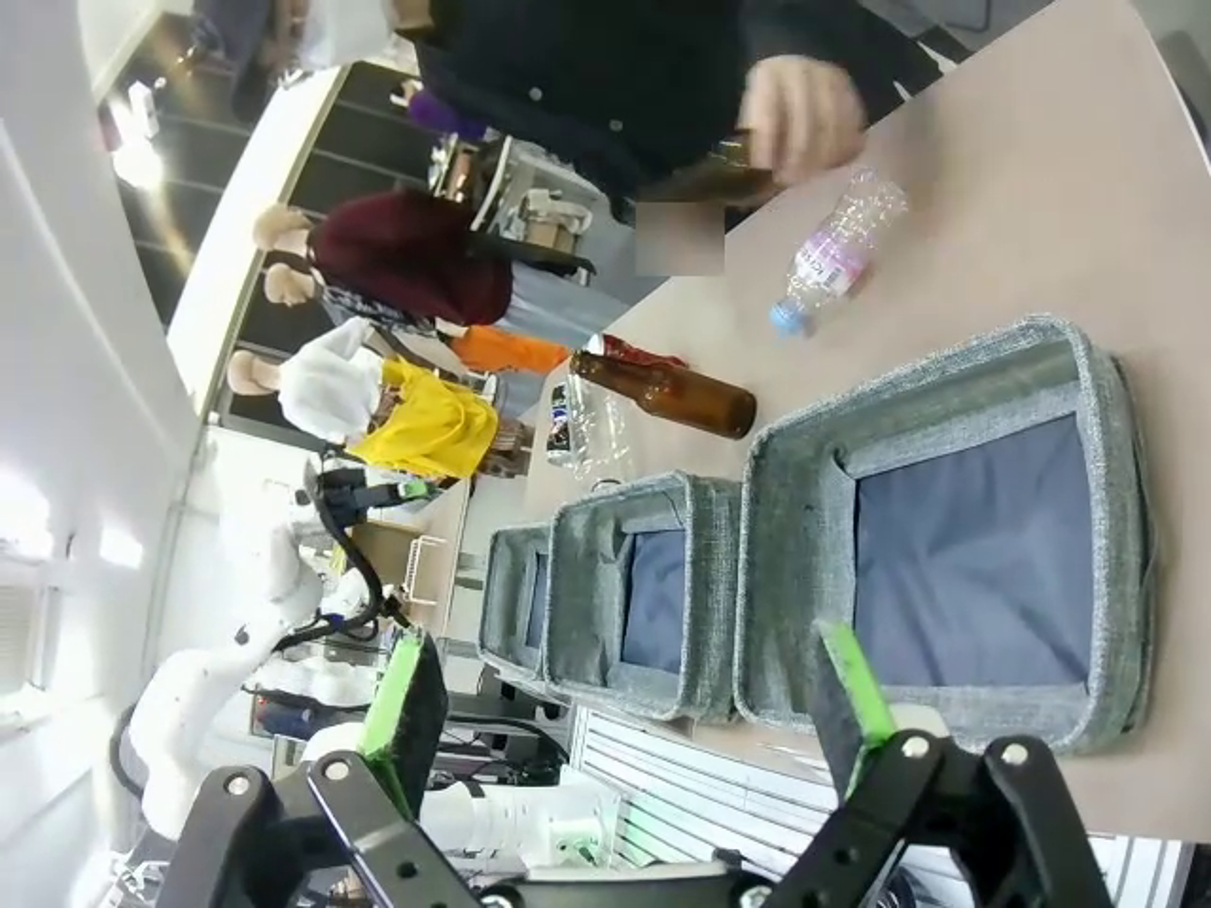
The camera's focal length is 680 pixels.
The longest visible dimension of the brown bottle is 20 cm.
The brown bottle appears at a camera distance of 66 cm.
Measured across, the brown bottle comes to 5 cm.
